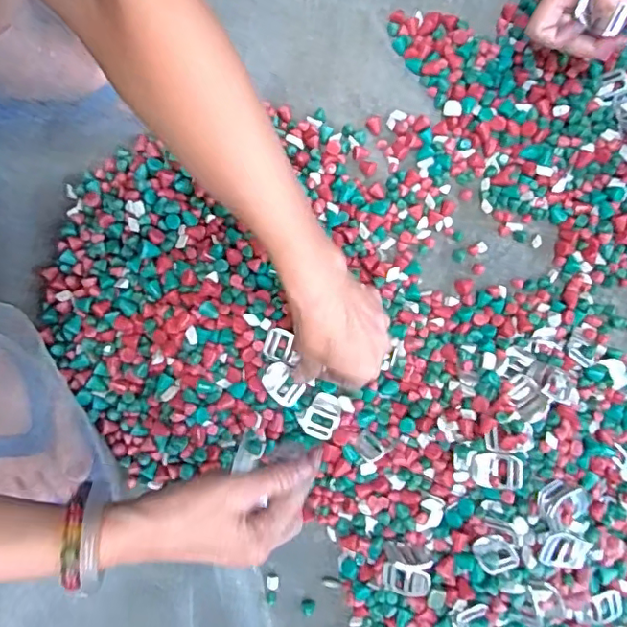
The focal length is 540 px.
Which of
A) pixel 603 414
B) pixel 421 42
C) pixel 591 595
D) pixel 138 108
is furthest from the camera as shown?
pixel 421 42

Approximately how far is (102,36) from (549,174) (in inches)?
15.86

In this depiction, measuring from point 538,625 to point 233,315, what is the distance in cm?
34.6

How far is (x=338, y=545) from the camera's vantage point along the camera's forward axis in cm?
46.9

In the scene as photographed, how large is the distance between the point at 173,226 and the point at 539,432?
36.1 centimetres

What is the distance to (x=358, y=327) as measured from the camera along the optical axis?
1.237 ft

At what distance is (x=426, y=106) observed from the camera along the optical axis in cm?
52.1

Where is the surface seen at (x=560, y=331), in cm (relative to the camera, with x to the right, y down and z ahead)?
(22.3, 1.6, 48.6)

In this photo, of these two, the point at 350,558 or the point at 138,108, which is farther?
the point at 350,558

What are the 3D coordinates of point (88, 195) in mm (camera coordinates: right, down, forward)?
(-205, -108, 489)

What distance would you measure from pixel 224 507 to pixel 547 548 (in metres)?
0.255

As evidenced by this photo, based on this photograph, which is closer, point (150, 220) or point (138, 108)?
point (138, 108)

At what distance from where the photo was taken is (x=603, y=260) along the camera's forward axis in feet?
1.642

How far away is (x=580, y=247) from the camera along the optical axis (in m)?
0.504

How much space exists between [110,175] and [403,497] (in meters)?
0.390

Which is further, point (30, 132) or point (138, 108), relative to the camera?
point (30, 132)

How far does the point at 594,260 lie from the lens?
0.501 metres

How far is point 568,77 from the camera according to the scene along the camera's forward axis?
19.74 inches

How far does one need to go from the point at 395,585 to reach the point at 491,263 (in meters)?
0.296

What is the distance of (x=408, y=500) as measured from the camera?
450 millimetres

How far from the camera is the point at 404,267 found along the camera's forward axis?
1.626 ft

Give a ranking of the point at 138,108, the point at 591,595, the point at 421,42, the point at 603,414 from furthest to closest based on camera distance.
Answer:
1. the point at 421,42
2. the point at 603,414
3. the point at 591,595
4. the point at 138,108

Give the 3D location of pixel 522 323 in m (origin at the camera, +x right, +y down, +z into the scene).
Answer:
(0.188, 0.009, 0.483)
